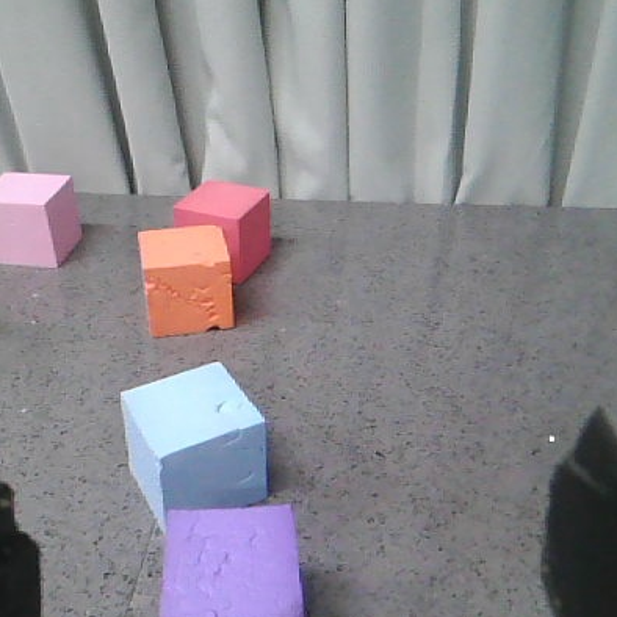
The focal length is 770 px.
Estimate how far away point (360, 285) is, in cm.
63.4
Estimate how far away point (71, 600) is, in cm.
38.7
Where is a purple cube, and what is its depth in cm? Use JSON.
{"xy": [230, 608], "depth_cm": 31.4}
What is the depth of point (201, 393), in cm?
42.7
